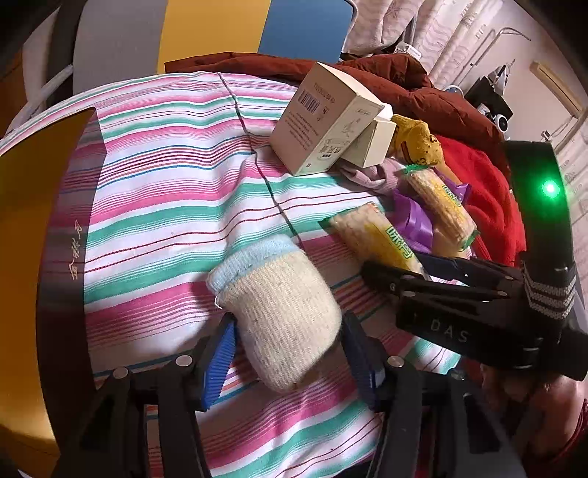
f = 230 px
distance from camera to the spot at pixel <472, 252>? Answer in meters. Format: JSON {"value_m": 0.240}
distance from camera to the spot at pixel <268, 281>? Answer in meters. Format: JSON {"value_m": 0.101}
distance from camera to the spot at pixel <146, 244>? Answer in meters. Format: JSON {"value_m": 0.126}
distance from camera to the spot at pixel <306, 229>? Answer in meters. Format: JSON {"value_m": 0.166}
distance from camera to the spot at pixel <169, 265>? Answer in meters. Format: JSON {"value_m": 0.125}
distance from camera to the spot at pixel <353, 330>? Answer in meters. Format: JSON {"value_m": 0.098}
